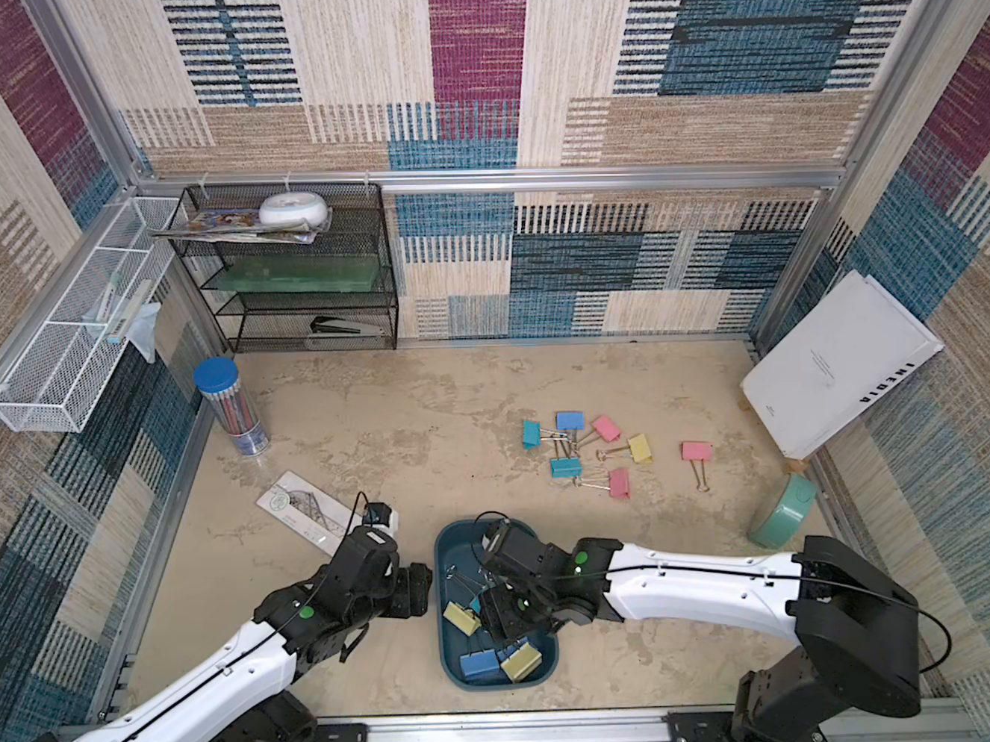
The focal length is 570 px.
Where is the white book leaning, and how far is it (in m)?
(847, 354), 0.913 m
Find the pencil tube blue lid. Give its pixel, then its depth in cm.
(216, 378), 90.7 cm
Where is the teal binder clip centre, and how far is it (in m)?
(558, 469), 1.019 m
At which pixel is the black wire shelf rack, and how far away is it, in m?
(290, 265), 1.085 m
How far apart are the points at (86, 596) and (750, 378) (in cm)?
114.6
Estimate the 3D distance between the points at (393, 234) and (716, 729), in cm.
93.5
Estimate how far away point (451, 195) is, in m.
1.005
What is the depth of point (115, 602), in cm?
89.5
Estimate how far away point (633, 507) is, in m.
0.979
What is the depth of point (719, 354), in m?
1.217
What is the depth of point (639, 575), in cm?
56.1
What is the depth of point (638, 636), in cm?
84.5
